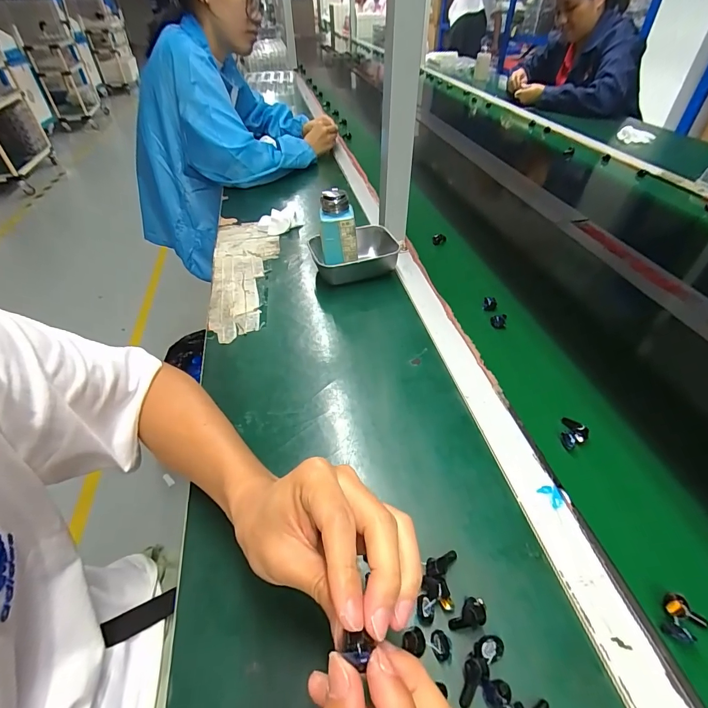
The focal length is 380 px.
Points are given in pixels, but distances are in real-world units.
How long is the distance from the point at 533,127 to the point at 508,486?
1375mm

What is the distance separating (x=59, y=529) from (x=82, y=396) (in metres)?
0.106

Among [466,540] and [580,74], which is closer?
[466,540]

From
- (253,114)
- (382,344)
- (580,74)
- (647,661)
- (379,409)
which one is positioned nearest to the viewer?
(647,661)

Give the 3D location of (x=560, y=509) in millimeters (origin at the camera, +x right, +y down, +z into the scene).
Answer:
(184, 138, 341)

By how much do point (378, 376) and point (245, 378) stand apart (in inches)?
6.52

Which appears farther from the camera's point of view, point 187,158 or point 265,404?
point 187,158

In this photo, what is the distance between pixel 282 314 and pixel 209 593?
0.359 meters

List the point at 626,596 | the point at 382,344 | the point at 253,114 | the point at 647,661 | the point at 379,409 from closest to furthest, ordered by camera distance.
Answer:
the point at 647,661 < the point at 626,596 < the point at 379,409 < the point at 382,344 < the point at 253,114

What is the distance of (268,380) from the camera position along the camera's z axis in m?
0.467

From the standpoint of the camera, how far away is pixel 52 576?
0.313m

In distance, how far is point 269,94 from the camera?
188.3cm

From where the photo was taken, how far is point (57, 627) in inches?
12.28

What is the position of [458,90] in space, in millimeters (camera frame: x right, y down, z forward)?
(479, -1208, 1755)

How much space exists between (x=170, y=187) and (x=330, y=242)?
701mm

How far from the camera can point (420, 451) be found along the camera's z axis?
1.276 ft

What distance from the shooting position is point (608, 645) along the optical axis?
0.891 feet

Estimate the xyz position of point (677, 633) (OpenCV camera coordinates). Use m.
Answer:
(0.229, 0.198, 0.271)

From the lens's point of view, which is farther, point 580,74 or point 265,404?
point 580,74

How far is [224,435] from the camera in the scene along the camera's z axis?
1.113 feet

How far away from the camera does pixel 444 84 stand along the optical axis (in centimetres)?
181.2

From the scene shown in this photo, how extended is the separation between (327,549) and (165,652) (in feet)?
1.180

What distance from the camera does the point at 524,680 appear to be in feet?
0.853
